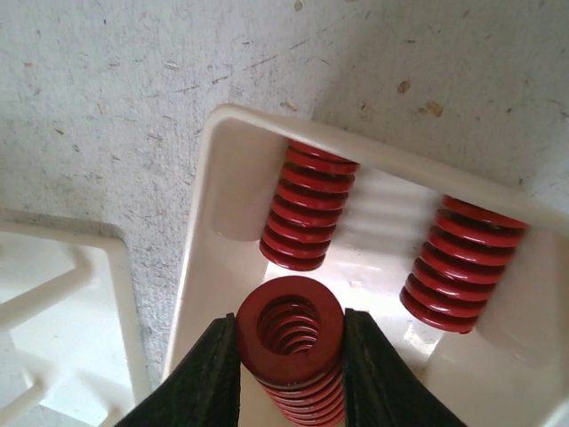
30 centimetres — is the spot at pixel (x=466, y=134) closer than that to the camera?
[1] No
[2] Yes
2
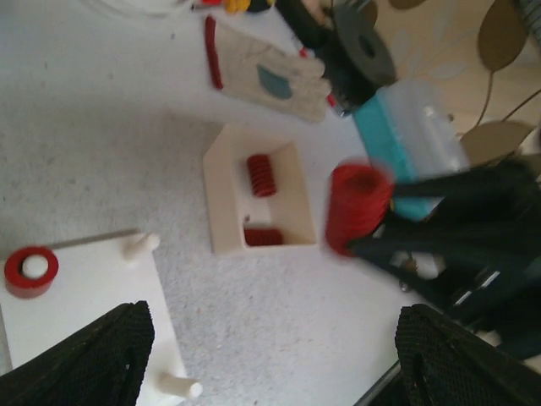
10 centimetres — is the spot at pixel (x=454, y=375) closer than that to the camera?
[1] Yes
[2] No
1
